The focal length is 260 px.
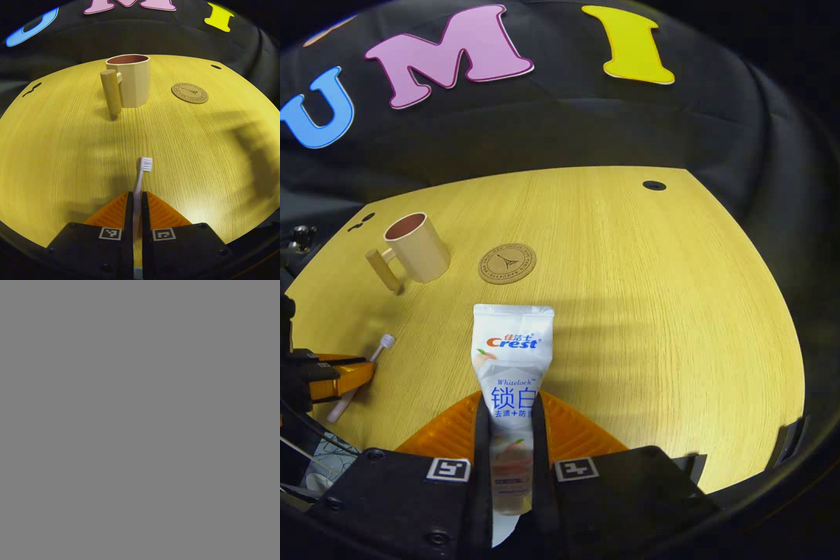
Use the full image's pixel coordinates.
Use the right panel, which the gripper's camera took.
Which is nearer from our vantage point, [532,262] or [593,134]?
[532,262]

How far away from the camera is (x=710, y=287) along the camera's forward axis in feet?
0.954

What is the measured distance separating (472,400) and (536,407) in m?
0.038

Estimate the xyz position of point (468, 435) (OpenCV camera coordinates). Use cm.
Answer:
(-3.6, 7.8, 8.3)

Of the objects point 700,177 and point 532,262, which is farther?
point 700,177

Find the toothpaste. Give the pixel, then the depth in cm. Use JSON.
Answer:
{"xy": [511, 366], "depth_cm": 12.4}

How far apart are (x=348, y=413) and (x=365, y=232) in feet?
1.923

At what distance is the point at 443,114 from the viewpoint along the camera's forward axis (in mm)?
429

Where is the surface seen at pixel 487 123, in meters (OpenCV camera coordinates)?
(-0.149, -0.438, 0.477)

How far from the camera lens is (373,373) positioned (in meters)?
0.240

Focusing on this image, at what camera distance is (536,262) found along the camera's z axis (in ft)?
1.209

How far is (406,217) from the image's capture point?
0.348 metres

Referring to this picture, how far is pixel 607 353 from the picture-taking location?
0.819 feet

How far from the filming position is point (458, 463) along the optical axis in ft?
0.193

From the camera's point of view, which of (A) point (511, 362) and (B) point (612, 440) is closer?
(B) point (612, 440)

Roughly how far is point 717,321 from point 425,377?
35.5 cm

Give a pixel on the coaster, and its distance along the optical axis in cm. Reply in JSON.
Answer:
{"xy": [507, 263], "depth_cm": 37.4}

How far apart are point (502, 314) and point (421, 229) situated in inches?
10.59

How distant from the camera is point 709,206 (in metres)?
0.430
